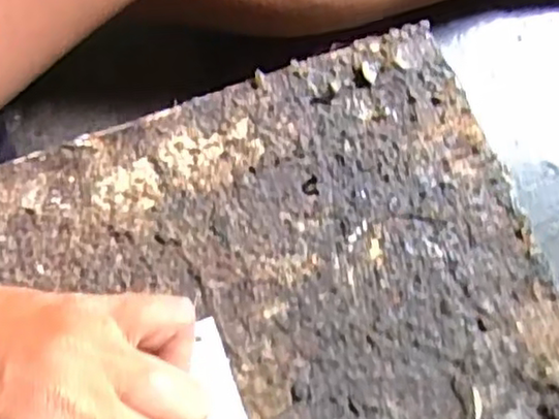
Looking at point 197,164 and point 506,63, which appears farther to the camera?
point 506,63

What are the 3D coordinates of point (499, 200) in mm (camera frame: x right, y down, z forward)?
(95, -5, 317)

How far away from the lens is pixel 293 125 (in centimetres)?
32.0

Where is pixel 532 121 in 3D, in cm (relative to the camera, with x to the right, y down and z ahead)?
(18.1, -6.4, 51.9)

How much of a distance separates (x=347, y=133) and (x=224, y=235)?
72 mm

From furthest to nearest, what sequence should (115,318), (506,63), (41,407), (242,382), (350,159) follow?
(506,63) → (350,159) → (242,382) → (115,318) → (41,407)

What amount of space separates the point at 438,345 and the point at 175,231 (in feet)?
0.38

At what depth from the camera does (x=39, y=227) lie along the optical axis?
0.980 ft

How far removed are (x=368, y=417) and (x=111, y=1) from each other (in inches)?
9.91

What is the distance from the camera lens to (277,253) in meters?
0.30

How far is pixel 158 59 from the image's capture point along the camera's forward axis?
502 mm

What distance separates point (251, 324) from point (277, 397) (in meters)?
0.03

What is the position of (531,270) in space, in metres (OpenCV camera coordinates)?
(0.105, 0.025, 0.310)

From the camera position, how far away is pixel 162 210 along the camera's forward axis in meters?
0.30

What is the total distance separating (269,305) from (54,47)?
198mm

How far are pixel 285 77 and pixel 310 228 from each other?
0.07 meters

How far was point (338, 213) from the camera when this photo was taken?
1.016ft

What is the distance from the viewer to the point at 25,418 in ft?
0.72

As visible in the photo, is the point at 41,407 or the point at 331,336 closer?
the point at 41,407

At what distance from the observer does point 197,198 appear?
307mm

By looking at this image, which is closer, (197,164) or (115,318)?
(115,318)

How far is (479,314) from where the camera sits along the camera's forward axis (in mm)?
302

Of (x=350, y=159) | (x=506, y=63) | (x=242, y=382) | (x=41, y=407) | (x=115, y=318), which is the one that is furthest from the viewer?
(x=506, y=63)
